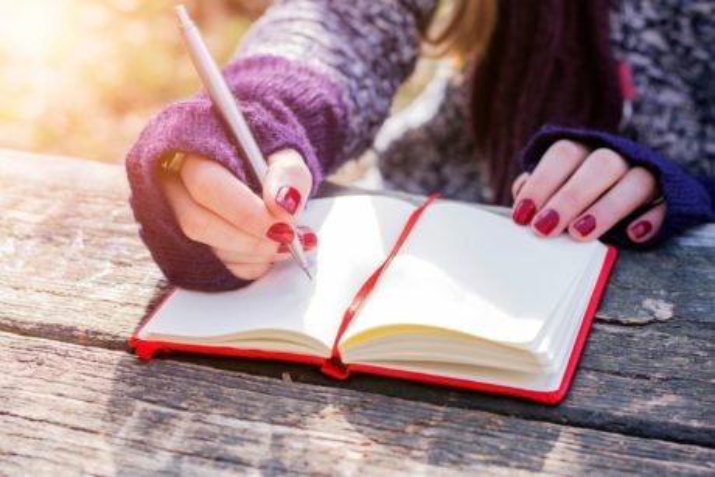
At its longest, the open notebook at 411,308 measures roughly 0.20 m.
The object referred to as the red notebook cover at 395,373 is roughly 0.19 m long.
